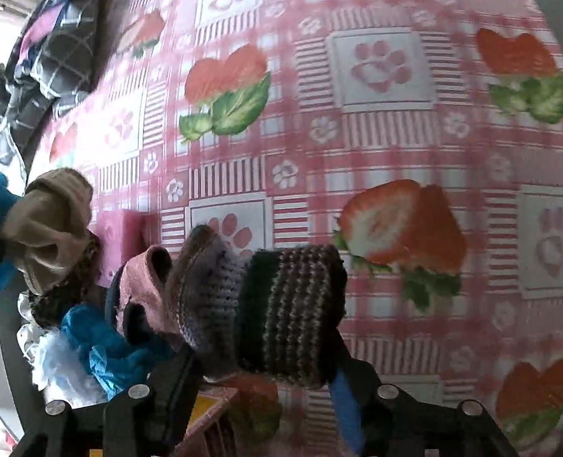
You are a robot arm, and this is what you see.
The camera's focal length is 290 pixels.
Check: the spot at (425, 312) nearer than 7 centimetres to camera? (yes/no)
No.
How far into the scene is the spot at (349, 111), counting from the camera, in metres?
0.185 metres.
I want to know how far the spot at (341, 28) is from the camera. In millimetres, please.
187 millimetres.
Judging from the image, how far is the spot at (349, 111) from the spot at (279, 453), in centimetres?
26.7 centimetres.
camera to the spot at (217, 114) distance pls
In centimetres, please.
21.6 centimetres.
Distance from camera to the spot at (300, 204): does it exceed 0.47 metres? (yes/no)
No.
